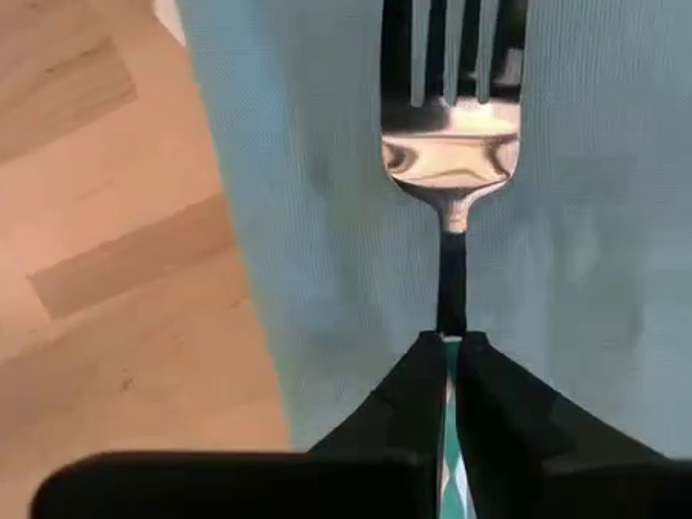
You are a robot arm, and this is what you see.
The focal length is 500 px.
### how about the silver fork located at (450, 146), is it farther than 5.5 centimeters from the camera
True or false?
True.

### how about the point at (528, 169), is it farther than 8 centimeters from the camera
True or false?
True.

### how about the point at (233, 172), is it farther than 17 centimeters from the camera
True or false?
False.

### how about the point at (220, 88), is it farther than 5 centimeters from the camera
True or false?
True.

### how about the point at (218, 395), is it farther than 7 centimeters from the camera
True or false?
True.

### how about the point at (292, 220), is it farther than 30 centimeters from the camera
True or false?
False.

